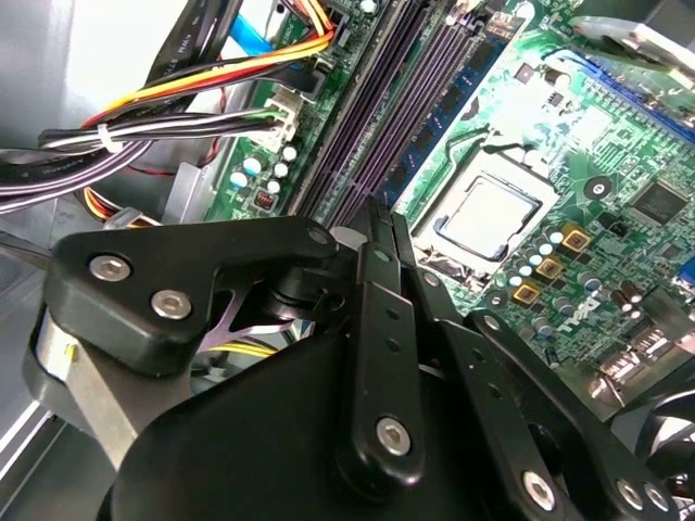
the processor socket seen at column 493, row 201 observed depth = 198 millimetres.
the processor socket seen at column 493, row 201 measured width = 56 millimetres.
